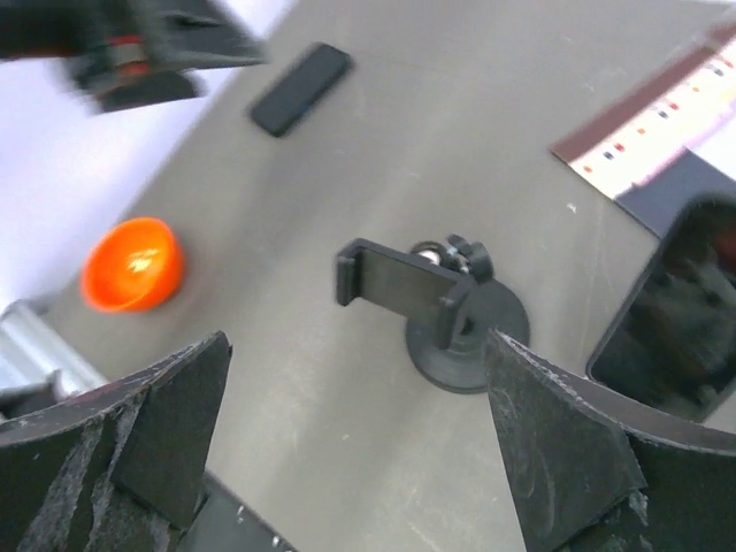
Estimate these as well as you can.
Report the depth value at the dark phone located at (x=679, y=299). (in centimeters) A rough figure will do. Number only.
26
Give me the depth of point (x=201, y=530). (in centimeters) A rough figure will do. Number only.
41
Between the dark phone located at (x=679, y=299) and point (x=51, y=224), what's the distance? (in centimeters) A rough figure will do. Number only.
70
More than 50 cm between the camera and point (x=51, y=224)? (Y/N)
Y
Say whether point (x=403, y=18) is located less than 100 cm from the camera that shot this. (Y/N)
Y
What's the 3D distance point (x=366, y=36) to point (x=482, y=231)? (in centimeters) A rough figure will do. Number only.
35
